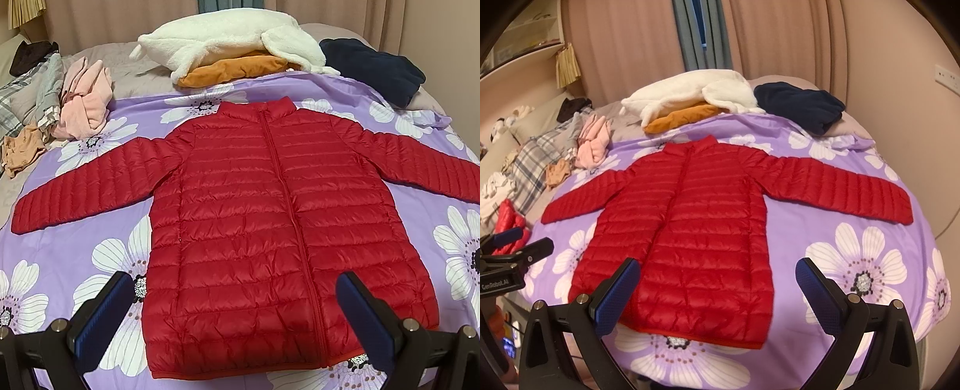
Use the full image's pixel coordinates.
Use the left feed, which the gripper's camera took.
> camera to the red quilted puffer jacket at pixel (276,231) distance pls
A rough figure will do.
32 cm.
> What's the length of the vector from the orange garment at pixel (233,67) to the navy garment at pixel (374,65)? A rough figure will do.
42 cm.
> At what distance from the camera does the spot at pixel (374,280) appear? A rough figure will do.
26 cm.
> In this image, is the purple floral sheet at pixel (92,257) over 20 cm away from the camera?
Yes.
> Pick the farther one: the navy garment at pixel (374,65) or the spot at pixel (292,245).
The navy garment at pixel (374,65).
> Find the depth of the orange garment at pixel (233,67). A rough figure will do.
59 cm.
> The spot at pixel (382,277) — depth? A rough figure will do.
26 cm.
